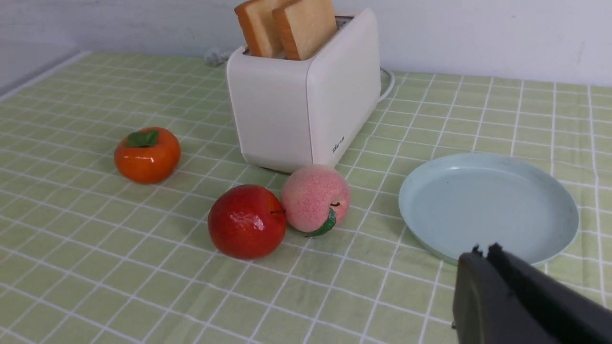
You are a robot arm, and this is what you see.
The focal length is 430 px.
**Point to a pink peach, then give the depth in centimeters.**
<315, 198>, 45.8 cm

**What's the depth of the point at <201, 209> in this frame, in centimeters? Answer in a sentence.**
Its depth is about 56.3 cm.

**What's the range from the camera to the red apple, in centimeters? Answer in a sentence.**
Its depth is about 43.9 cm.

